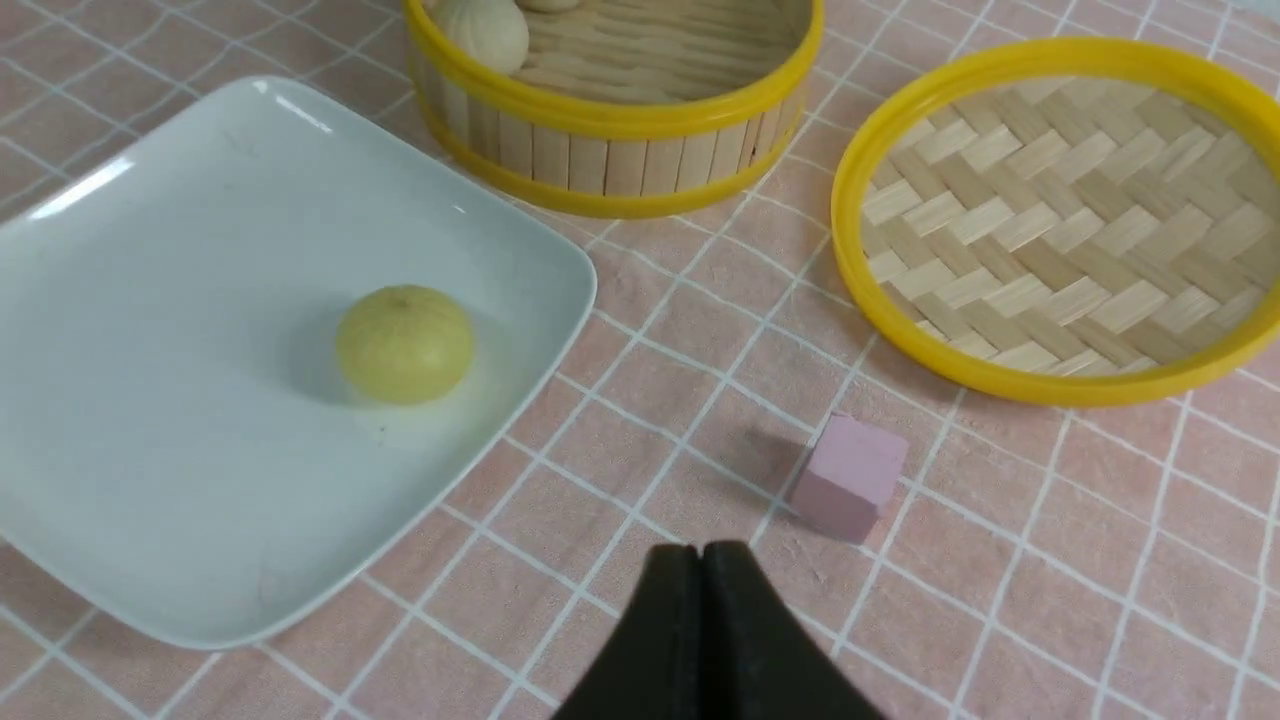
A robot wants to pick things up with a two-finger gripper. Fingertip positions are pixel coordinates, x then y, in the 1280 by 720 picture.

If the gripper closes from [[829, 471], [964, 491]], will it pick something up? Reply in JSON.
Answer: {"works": false, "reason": "finger_hits_object"}

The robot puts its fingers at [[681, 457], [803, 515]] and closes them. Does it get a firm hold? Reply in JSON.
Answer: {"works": false, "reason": "finger_hits_object"}

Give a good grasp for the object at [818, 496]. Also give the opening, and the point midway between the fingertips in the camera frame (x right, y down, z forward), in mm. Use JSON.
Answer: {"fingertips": [[780, 460], [904, 517]], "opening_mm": 57, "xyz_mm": [78, 48, 389]}

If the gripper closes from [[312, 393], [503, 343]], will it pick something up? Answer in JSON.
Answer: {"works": true}

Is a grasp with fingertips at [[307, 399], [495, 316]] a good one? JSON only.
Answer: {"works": true}

